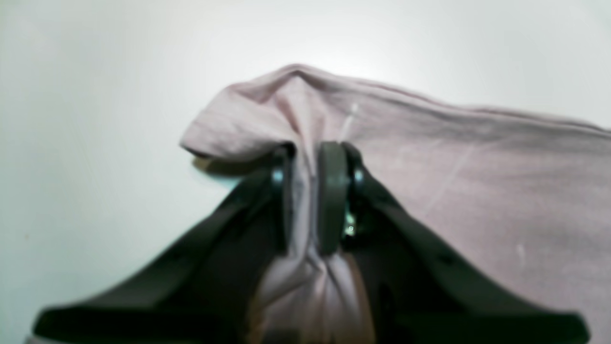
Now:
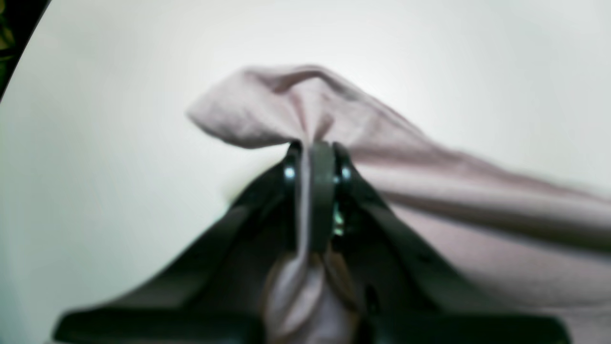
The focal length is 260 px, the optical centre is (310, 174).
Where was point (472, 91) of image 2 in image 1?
[559, 70]
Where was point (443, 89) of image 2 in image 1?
[519, 66]
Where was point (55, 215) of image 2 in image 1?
out of view
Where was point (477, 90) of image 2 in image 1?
[567, 69]
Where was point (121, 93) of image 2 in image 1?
[55, 52]
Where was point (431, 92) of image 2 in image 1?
[501, 69]
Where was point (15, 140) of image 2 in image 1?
out of view
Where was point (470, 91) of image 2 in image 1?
[557, 70]
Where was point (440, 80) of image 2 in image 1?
[515, 51]
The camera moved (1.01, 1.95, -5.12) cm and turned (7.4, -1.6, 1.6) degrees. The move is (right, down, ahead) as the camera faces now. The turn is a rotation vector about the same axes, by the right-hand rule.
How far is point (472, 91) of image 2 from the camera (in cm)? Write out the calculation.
Same point in image 1: (559, 70)
Lens distortion: small
Corrected for the turn = (559, 70) rotated by (-7.4, 1.6, -1.6) degrees = (559, 98)
Shift in x = 559 − 472 = 87 px
Pixels from centre = 559 − 310 = 249 px
Depth = (focal length × move right − pixels from centre × move ahead) / shift = (260 × 1.01 − 249 × (-5.12)) / 87 = (262.6 − (-1274.88)) / 87 = 1537.48 / 87 = 17.7 cm
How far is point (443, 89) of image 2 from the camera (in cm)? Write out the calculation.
Same point in image 1: (519, 66)
Lens distortion: small
Corrected for the turn = (519, 66) rotated by (-7.4, 1.6, -1.6) degrees = (519, 96)
Shift in x = 519 − 443 = 76 px
Pixels from centre = 519 − 310 = 209 px
Depth = (focal length × move right − pixels from centre × move ahead) / shift = (260 × 1.01 − 209 × (-5.12)) / 76 = (262.6 − (-1070.08)) / 76 = 1332.68 / 76 = 17.5 cm
